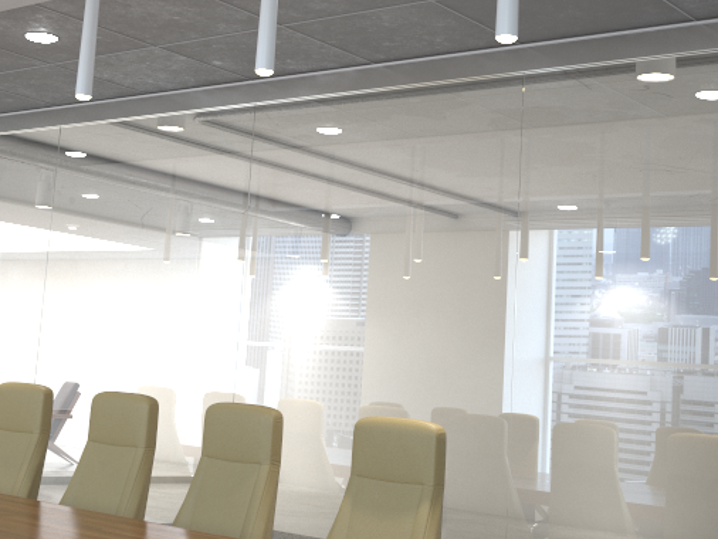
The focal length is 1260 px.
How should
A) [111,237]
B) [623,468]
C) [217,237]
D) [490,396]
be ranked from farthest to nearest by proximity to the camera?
[111,237], [217,237], [490,396], [623,468]

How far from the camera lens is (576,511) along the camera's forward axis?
22.1ft

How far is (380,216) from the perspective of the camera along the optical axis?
25.2ft

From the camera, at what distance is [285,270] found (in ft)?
26.4

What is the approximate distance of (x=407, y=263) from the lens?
7.52 metres

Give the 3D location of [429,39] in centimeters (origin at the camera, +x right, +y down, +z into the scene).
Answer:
(40, -131, 716)

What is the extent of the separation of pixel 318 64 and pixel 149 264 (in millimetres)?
1983

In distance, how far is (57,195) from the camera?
947cm

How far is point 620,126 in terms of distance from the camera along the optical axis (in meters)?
6.83

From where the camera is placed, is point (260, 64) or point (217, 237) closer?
point (260, 64)

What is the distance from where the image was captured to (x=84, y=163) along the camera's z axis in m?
9.33

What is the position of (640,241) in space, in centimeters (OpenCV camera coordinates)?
(144, -15, 670)

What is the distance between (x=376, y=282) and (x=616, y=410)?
1655 mm

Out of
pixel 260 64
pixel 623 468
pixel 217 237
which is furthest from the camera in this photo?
pixel 217 237

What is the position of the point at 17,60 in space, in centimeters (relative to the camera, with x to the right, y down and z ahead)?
(-227, -139, 814)

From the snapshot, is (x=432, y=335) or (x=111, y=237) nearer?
(x=432, y=335)

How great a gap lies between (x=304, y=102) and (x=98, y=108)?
6.46ft

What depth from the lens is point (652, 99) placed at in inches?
265

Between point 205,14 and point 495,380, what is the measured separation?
2580 mm

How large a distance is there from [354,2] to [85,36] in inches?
71.5

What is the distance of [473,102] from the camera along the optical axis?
290 inches

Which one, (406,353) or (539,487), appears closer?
(539,487)

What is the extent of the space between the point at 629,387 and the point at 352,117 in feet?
7.94
